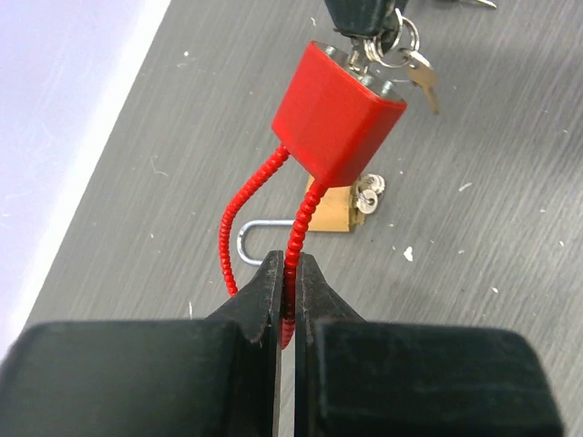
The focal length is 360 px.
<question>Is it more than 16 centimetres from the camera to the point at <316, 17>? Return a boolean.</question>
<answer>true</answer>
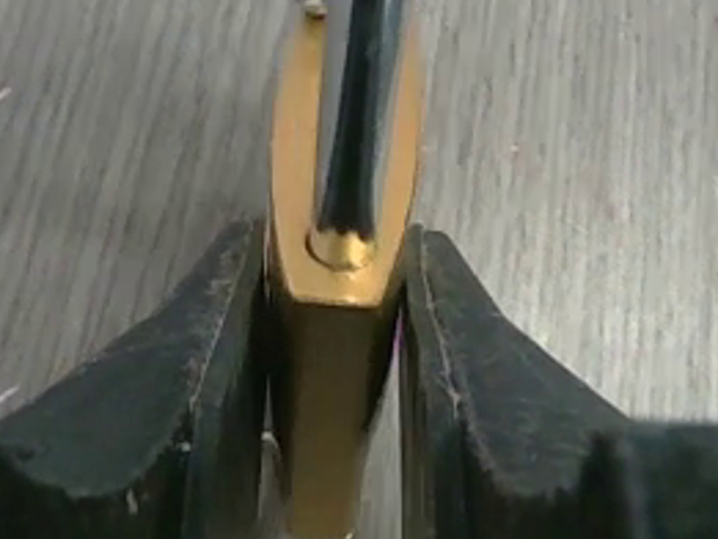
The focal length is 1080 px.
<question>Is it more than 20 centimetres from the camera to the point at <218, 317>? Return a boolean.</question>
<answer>false</answer>
